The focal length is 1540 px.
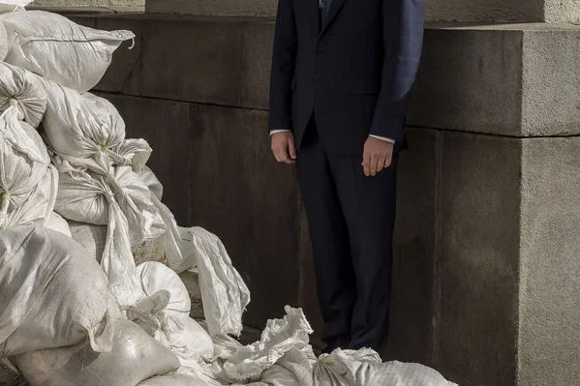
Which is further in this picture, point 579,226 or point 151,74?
point 151,74

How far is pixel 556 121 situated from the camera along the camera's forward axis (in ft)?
18.7

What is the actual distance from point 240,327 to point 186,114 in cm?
208

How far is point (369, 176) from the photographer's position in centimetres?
594

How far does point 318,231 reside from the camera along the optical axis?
20.4ft

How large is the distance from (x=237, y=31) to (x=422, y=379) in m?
2.59

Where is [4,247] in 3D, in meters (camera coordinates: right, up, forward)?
(-0.90, -0.17, 4.84)

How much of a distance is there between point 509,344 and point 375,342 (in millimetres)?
555

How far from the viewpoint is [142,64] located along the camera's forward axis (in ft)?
26.7

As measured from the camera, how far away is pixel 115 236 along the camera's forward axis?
5710 millimetres

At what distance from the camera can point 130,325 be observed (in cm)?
482

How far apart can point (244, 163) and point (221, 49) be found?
0.55 m

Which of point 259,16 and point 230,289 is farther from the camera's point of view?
point 259,16

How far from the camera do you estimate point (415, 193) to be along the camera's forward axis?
6.21 meters

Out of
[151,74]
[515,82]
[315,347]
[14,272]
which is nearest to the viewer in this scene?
[14,272]

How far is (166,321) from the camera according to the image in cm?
538

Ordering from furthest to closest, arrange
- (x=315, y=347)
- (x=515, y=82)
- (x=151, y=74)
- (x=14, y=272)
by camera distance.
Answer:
(x=151, y=74)
(x=315, y=347)
(x=515, y=82)
(x=14, y=272)

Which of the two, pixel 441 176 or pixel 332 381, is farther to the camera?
pixel 441 176

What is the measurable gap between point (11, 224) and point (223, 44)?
238 centimetres

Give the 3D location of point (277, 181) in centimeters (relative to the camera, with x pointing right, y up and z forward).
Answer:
(-6, 5, 714)

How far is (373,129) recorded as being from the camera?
5793mm

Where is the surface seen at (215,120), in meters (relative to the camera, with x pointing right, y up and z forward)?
(-0.36, 0.36, 7.55)

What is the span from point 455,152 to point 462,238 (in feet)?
1.08
